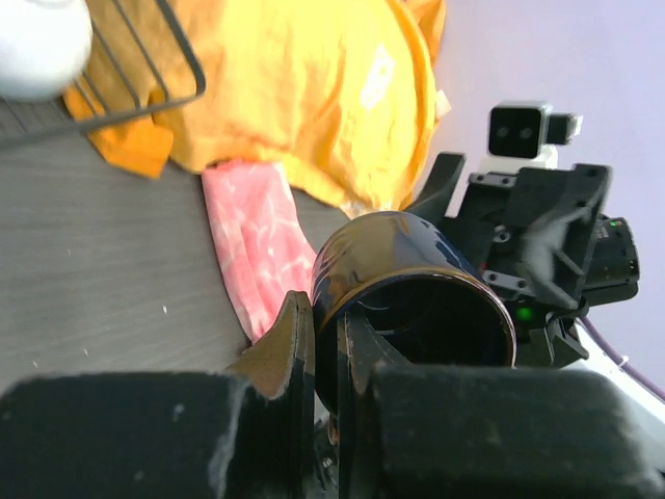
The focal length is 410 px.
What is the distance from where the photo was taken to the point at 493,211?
0.320 meters

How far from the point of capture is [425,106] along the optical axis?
0.722m

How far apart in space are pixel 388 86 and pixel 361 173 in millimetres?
140

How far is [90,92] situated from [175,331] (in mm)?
221

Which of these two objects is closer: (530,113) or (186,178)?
(530,113)

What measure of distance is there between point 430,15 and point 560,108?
11.76 inches

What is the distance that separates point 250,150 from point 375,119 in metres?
0.237

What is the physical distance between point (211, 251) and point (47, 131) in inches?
7.24

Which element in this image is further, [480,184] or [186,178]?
[186,178]

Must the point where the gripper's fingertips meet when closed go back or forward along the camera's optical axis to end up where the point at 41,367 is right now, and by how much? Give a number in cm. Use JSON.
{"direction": "forward", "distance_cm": 12.7}

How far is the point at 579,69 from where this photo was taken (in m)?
0.697

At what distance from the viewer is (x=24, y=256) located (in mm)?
284

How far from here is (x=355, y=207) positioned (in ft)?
2.504

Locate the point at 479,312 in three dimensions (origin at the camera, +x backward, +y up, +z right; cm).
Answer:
(-13.8, -2.1, 4.9)

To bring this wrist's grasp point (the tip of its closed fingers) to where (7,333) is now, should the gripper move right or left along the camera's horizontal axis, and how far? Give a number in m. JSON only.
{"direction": "left", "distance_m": 0.211}

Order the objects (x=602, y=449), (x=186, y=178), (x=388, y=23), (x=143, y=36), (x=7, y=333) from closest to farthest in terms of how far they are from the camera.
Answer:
(x=602, y=449)
(x=7, y=333)
(x=143, y=36)
(x=186, y=178)
(x=388, y=23)

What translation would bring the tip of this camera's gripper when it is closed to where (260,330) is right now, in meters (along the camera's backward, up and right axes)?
(-0.300, -0.068, -0.077)

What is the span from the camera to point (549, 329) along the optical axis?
364 millimetres

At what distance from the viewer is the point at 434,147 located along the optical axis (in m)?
0.819

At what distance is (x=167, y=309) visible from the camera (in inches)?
14.89

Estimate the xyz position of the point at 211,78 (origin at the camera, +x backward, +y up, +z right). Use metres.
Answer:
(-0.368, 0.157, -0.111)

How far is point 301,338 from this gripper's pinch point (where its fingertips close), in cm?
5.1

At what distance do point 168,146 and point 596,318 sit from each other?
29.05 inches

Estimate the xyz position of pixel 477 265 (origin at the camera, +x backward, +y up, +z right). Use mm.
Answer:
(-298, -10, 105)

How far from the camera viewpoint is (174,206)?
1.362 ft

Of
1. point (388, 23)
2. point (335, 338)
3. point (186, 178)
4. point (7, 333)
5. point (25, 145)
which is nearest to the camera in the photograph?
point (335, 338)

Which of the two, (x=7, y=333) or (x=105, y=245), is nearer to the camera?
(x=7, y=333)
